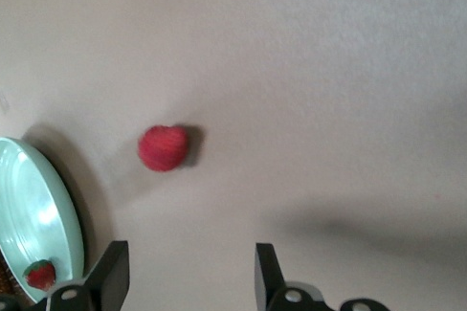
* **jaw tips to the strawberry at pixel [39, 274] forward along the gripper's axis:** 0.23 m.
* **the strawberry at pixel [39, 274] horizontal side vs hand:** Left.
